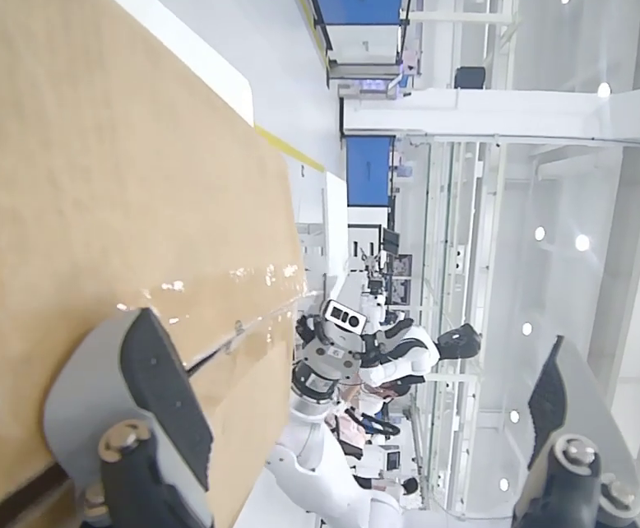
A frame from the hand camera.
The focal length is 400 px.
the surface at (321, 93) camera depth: 547.4 cm
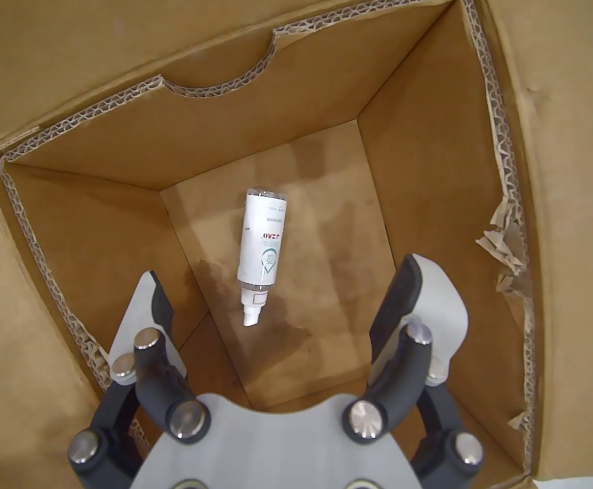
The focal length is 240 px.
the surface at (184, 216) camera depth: 24.7 cm
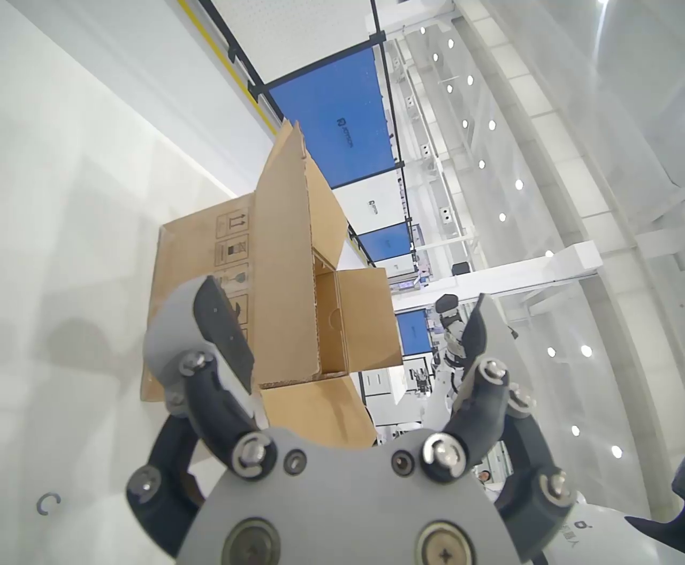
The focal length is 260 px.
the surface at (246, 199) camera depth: 31.7 cm
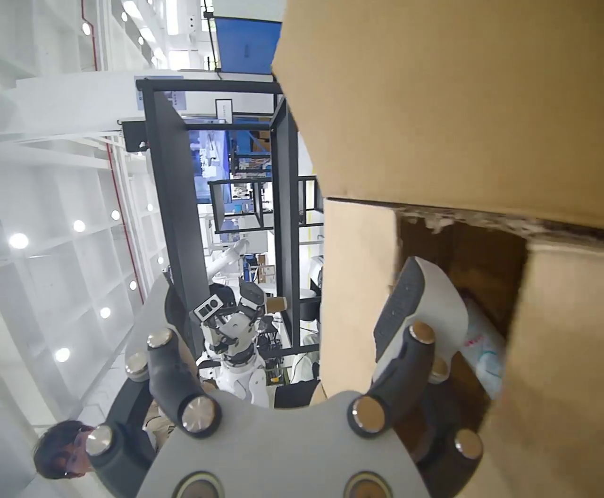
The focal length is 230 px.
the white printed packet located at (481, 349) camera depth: 19.1 cm
